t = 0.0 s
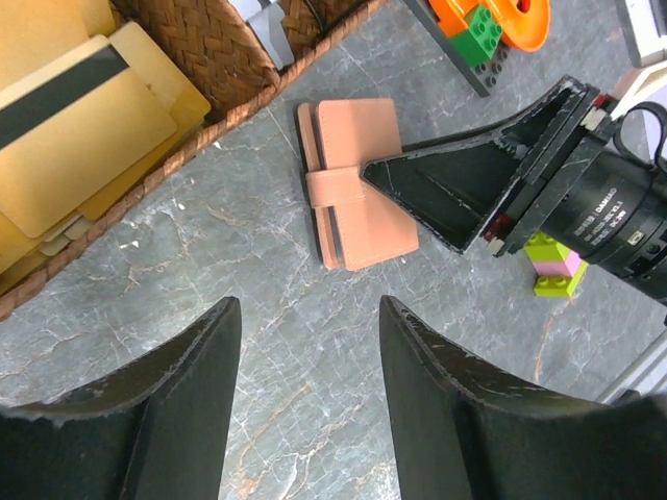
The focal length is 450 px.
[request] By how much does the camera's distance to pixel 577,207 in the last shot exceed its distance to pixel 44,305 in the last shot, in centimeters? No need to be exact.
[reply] 4 cm
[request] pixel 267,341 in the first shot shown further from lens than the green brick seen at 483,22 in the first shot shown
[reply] no
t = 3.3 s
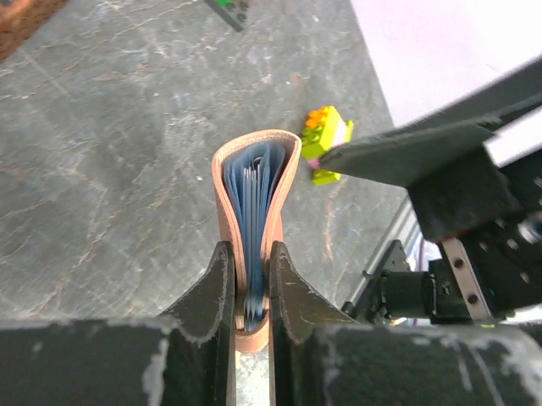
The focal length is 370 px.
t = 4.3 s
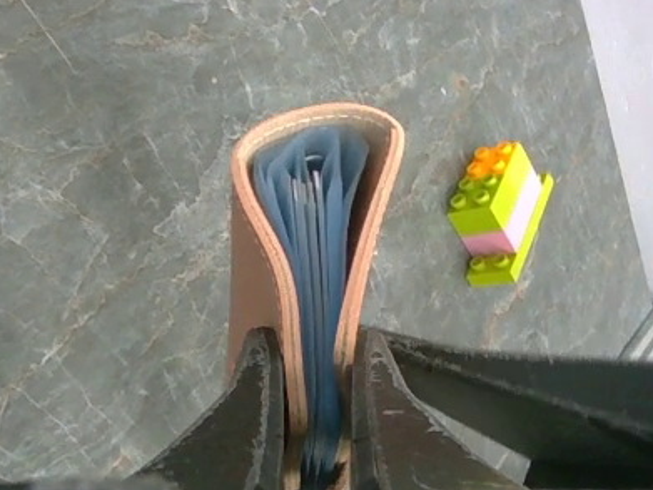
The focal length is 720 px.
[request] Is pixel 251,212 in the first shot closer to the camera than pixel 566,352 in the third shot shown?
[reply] yes
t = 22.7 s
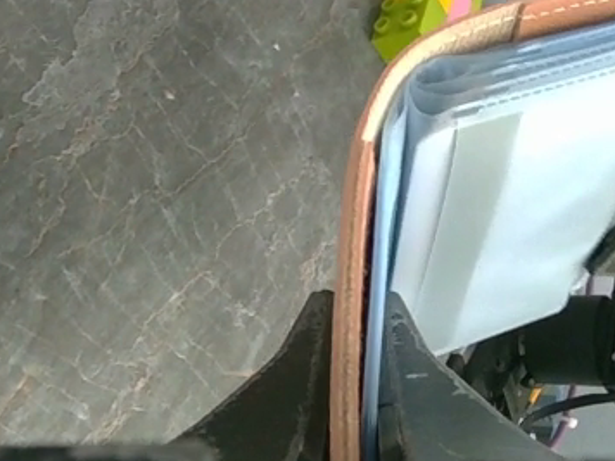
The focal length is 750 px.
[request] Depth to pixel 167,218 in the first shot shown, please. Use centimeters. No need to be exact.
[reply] 24 cm
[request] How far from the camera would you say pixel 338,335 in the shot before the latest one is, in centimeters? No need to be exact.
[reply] 13 cm
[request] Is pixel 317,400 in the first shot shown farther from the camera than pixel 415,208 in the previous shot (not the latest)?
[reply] no
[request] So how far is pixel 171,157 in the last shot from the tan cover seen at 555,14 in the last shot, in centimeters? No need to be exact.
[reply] 20 cm
